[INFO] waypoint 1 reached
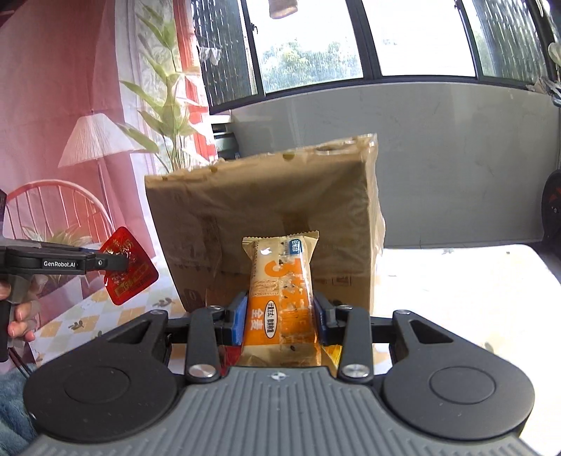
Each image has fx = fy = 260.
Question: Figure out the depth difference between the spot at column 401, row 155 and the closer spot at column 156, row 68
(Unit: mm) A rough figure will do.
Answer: 667 mm.

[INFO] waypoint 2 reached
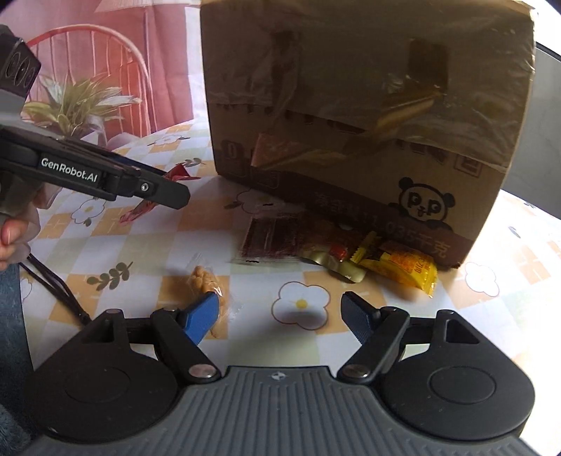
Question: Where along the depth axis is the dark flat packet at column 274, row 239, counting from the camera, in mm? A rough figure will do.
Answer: 222 mm.

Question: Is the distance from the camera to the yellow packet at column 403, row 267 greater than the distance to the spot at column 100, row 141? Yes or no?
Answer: No.

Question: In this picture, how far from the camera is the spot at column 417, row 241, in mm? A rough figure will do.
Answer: 197 mm.

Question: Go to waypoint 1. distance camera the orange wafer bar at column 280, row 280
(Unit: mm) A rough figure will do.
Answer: 136 mm.

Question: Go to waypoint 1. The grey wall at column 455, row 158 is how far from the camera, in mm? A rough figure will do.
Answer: 1216 mm.

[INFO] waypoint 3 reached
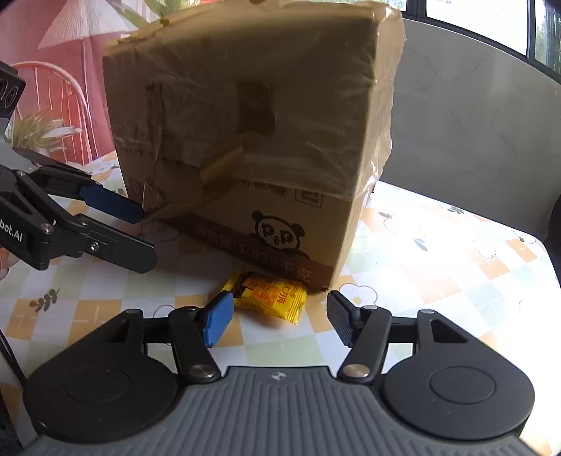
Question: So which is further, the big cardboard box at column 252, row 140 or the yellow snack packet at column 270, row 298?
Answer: The yellow snack packet.

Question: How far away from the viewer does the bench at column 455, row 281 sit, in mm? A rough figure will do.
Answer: 231 mm.

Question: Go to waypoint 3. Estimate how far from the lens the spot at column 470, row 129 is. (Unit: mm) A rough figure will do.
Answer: 1033 mm.

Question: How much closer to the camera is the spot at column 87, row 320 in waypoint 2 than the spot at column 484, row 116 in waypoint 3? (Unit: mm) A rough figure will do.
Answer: 800 mm.

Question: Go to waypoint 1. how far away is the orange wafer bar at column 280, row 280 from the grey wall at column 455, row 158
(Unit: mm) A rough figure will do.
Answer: 1558 mm.

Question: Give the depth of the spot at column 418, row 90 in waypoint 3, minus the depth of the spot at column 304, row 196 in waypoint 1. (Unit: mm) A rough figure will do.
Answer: 820 mm.

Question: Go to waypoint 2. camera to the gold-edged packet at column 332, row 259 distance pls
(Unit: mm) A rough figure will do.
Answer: 198 mm.

